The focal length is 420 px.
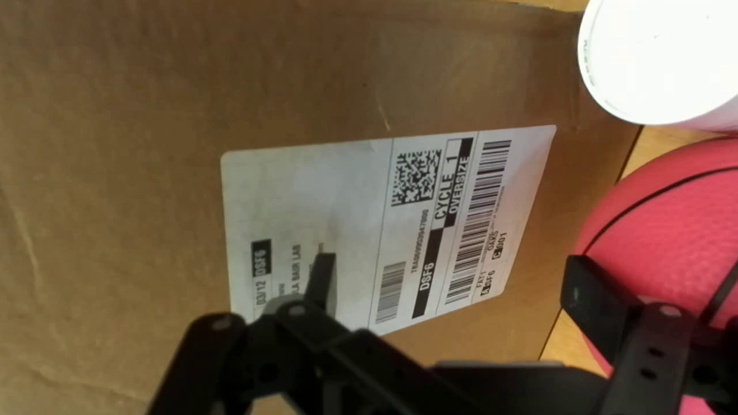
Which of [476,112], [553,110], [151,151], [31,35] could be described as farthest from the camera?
[553,110]

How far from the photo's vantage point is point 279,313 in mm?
114

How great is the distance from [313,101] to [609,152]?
0.181m

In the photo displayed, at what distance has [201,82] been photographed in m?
0.116

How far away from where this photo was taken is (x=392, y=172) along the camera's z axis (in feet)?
0.533

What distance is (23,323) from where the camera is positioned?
0.121 metres

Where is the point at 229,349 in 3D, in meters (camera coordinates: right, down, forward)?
(-0.033, 0.032, 0.098)

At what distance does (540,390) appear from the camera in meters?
0.089

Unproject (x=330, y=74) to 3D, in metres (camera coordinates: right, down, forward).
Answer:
(-0.013, -0.043, 0.134)

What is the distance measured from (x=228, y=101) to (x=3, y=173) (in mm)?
57

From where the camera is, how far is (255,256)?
0.149 metres

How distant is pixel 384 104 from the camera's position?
148 mm

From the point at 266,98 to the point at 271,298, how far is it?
0.249ft

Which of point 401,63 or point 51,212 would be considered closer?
point 51,212

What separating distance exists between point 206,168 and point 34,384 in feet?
0.284

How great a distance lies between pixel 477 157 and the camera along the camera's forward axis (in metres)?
0.182

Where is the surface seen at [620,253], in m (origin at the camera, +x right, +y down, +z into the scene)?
(0.094, 0.016, 0.160)

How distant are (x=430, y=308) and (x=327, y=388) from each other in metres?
0.129

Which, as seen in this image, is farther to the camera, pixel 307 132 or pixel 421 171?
pixel 421 171

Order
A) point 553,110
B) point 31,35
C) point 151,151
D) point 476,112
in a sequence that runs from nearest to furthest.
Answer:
point 31,35 < point 151,151 < point 476,112 < point 553,110

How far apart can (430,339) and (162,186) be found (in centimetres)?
16.3

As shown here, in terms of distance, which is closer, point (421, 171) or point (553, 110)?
point (421, 171)

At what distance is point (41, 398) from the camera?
13.5 centimetres
